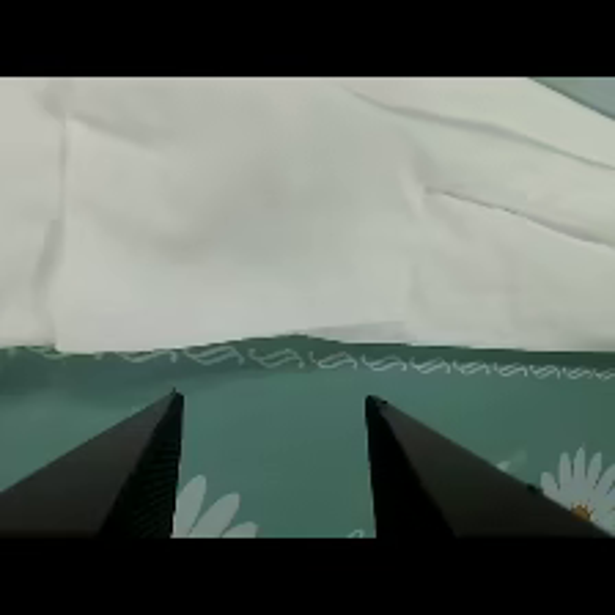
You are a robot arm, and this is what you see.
What is the depth value of the point at (138, 157)?
29.2 cm.
How far into the scene is the point at (385, 322), counting from the camera?
37.0 cm.
Estimate depth: the point at (555, 284).
44.7 cm.
